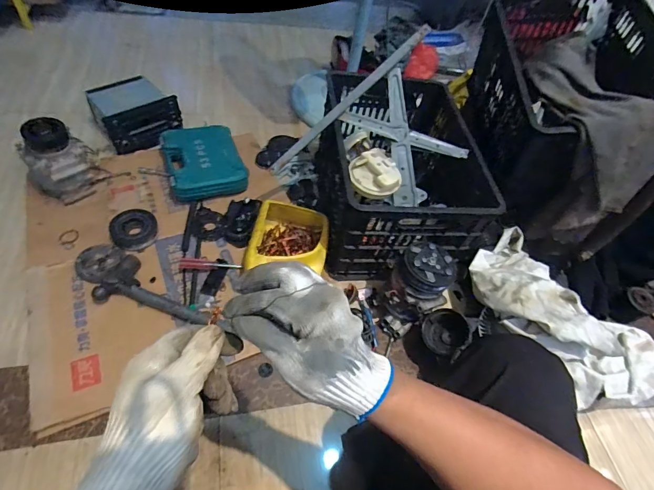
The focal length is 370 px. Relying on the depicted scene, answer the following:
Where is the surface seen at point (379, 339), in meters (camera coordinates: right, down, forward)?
(0.122, 0.221, 0.875)

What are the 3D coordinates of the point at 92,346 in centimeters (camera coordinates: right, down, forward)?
(-47.6, 20.5, 76.0)

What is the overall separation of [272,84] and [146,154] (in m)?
0.574

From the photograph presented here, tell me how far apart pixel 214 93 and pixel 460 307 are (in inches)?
44.40

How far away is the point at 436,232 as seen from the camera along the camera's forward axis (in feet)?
2.772

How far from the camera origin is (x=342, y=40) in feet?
4.558

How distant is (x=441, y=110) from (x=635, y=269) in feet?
2.260

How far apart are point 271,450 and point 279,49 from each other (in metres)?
1.500

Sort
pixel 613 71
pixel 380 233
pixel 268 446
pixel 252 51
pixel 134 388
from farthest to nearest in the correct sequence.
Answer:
pixel 252 51 → pixel 613 71 → pixel 380 233 → pixel 268 446 → pixel 134 388

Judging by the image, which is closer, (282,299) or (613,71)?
(282,299)

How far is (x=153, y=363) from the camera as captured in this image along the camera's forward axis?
0.287 metres

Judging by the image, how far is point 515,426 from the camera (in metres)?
0.318

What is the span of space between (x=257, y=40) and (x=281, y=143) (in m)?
0.706

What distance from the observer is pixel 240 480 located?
0.671m

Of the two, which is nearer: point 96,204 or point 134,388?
point 134,388

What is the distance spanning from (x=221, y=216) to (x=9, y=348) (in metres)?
0.515

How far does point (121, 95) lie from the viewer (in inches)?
43.34

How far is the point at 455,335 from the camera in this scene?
814 mm

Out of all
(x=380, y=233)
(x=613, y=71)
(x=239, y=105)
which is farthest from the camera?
(x=239, y=105)

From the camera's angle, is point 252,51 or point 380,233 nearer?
point 380,233

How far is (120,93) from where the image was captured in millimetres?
1101

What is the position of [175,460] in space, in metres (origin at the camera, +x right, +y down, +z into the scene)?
(-0.105, 0.150, 0.260)

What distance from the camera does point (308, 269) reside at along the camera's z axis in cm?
32.3
